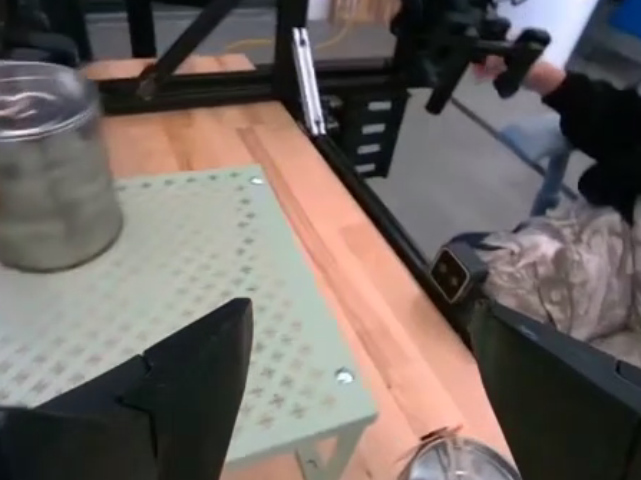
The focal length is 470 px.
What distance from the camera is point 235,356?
0.296ft

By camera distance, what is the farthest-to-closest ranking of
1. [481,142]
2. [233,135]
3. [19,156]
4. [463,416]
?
[481,142] → [233,135] → [463,416] → [19,156]

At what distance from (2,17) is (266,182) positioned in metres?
0.28

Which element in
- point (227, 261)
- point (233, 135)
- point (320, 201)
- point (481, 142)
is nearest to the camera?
point (227, 261)

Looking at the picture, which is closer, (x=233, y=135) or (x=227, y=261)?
(x=227, y=261)

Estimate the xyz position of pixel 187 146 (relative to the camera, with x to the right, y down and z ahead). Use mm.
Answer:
(-176, -123, 610)

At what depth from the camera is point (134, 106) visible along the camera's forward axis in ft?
2.14

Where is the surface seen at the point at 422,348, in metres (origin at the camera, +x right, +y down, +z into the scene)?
(0.094, 0.100, 0.429)

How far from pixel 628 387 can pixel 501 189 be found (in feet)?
5.51

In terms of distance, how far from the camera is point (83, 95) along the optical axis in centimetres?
24.4

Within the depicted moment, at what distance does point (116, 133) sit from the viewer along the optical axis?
608mm

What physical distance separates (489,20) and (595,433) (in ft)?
2.16

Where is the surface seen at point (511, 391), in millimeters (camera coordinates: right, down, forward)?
(37, 29, 89)

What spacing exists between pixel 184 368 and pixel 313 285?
21.8 cm

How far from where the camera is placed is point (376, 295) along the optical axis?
46.9 cm

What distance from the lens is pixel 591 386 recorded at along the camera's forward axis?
0.07m

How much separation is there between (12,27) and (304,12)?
380 mm

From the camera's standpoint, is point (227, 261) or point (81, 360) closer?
point (81, 360)

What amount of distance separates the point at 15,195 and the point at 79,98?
60mm

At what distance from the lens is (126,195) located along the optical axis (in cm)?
32.8

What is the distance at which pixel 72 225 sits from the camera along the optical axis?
25.1cm

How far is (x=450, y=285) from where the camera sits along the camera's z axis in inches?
17.77

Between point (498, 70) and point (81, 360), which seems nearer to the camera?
point (81, 360)
